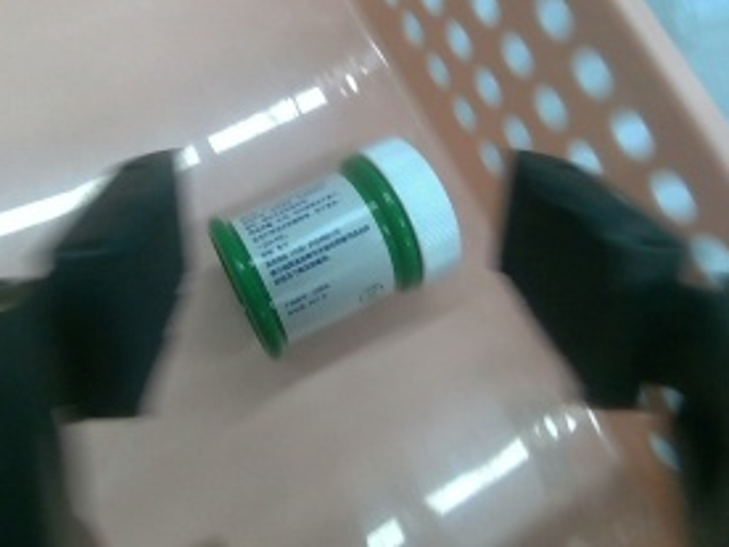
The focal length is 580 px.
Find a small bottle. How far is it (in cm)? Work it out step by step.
Location: (355, 239)
Edges: (236, 292), (445, 191)
Span in pixels = sqrt((445 - 236)**2 + (292 - 191)**2) = 232 px
Real span ~ 6.0 cm
Depth = focal length * real span / span in pixels = 580 * 6.0 / 232 = 15.0 cm
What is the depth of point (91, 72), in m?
0.18
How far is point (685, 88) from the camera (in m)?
0.10
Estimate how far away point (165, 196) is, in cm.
9.3
